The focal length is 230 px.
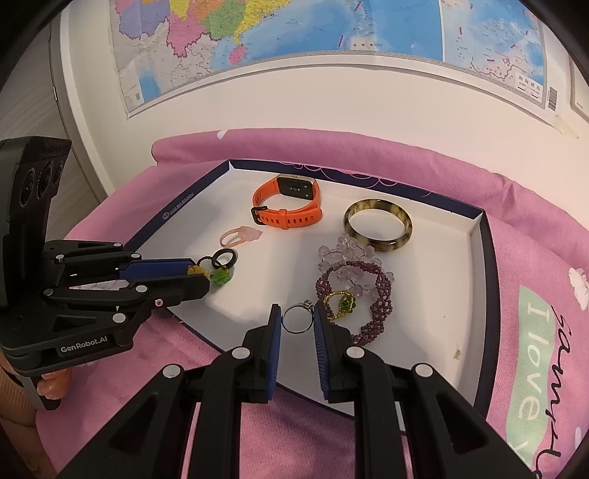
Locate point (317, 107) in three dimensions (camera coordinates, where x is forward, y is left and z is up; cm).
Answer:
(25.1, -2.9, 19.4)

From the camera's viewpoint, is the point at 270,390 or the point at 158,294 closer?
the point at 270,390

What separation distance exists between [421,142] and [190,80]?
0.404m

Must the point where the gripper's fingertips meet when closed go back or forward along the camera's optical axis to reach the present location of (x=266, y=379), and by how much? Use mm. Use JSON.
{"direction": "back", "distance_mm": 59}

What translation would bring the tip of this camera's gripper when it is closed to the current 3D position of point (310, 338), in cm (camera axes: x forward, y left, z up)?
(0.5, -0.8, -1.5)

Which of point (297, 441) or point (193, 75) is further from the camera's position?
point (193, 75)

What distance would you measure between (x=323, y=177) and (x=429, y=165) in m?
0.126

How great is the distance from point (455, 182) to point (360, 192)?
121 millimetres

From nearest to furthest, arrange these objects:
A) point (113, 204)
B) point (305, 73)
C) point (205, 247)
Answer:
point (205, 247), point (305, 73), point (113, 204)

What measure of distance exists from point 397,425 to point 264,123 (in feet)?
1.213

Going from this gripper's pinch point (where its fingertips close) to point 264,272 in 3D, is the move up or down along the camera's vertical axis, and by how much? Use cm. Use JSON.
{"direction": "up", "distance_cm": 2.3}

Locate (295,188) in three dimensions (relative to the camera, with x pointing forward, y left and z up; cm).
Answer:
(22.3, 0.1, 6.7)

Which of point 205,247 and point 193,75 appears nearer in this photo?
point 205,247

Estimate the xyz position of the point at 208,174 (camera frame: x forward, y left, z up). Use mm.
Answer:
(248, 105, 97)

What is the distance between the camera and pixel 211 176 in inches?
9.89

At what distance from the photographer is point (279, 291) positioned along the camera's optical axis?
0.159 m

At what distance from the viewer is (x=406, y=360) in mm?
114

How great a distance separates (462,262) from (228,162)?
0.282 metres

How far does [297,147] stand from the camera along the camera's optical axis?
28.5 centimetres

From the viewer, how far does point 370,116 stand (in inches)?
8.96

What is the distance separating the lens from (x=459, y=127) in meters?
0.174

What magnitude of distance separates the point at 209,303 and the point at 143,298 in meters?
0.063

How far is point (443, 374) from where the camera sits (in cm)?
10.2

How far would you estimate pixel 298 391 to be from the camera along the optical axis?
112 millimetres

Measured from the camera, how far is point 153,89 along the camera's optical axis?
0.341 meters

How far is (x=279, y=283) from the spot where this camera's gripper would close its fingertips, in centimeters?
4.1

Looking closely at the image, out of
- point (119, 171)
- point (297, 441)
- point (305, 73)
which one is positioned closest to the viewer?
point (297, 441)
